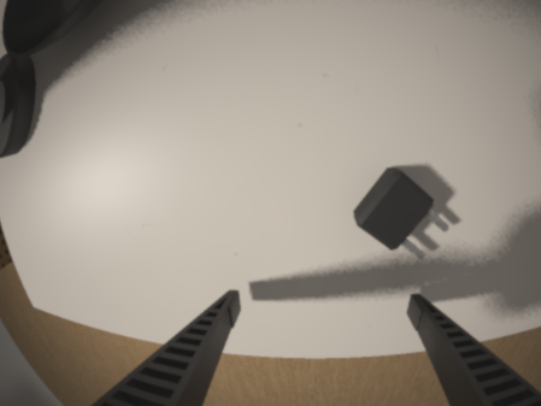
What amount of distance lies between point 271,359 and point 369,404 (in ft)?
2.677

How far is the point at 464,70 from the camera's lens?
0.308 ft

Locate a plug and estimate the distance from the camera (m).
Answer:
(395, 211), 0.104 m

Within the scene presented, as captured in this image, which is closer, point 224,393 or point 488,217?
point 488,217

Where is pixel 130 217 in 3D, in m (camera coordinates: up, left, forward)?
(-0.007, 0.087, 0.147)

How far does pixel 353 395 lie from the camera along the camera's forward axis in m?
1.285

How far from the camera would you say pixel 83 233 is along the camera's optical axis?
160 millimetres

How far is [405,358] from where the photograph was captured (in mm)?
1139

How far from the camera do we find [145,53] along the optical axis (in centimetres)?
11.9

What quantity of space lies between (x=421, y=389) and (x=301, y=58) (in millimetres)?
1956

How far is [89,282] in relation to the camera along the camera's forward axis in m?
0.173

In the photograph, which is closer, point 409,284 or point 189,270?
point 409,284

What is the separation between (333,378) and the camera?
1.255m

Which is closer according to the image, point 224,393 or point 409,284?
point 409,284

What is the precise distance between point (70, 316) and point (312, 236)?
0.258 metres

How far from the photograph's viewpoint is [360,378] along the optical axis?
122.8 cm

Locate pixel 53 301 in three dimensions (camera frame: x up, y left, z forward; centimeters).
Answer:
(-9.3, 23.6, 19.8)

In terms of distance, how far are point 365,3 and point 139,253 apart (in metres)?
0.191
